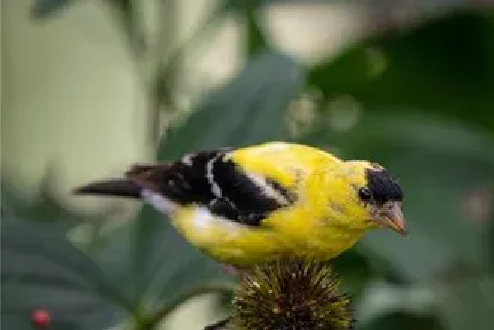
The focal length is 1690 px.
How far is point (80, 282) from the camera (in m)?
0.678
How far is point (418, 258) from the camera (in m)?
0.881
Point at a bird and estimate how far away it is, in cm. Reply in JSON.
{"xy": [264, 201], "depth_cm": 62.1}
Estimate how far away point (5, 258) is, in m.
0.687
